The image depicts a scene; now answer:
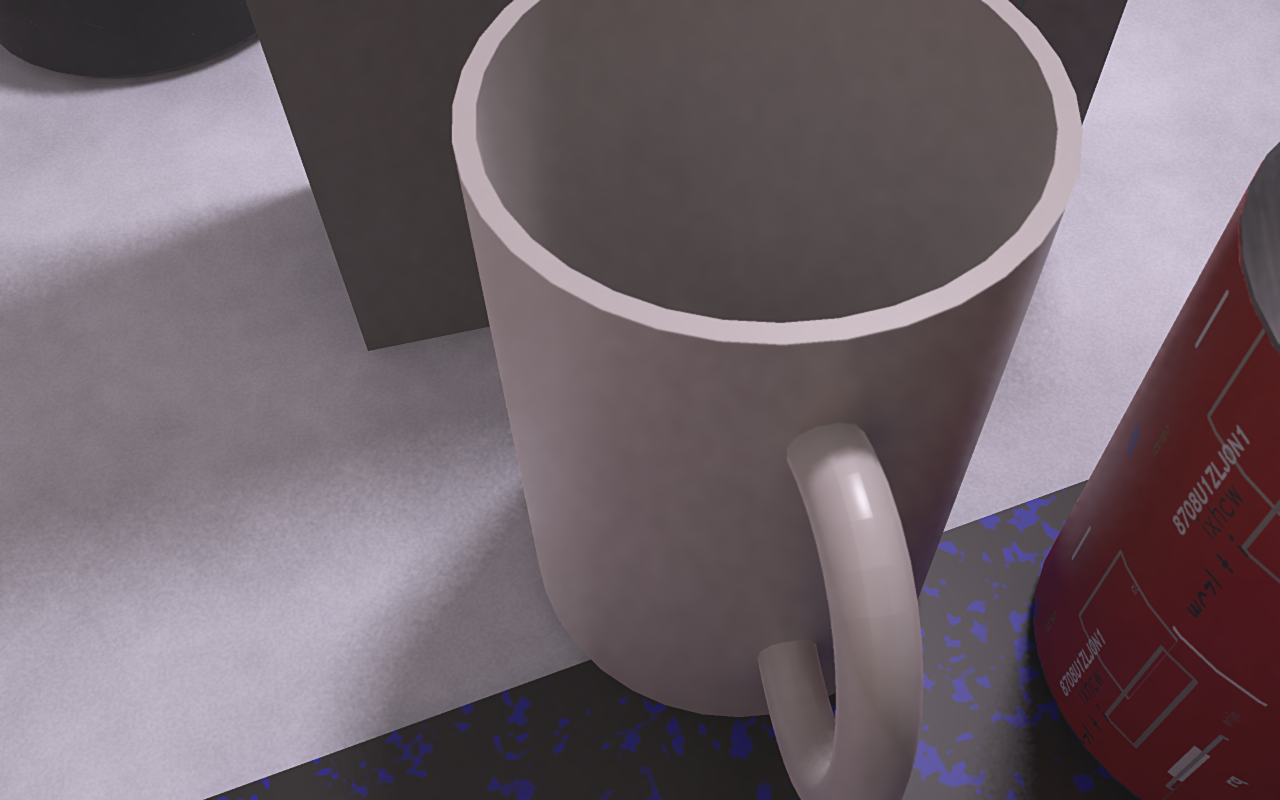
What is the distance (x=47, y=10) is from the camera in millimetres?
312

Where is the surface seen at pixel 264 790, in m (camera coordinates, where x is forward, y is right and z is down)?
(0.213, -0.068, 0.071)

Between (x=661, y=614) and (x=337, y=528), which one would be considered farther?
(x=337, y=528)

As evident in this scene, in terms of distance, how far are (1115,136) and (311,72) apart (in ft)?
0.688

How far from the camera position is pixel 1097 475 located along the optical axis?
19.5cm

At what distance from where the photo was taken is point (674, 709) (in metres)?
0.220

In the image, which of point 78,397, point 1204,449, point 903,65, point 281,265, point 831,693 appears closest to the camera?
point 1204,449

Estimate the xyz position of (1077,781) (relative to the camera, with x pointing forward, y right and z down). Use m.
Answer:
(0.210, 0.078, 0.068)

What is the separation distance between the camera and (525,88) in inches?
6.69

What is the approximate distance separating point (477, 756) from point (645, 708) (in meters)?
0.032

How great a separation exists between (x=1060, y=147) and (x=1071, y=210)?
0.162m

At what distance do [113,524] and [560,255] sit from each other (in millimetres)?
120

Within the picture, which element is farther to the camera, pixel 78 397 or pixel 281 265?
pixel 281 265

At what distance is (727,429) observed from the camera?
141 mm

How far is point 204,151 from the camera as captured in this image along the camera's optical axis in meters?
0.316

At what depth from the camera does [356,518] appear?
0.816 ft

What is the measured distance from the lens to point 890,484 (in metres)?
0.159
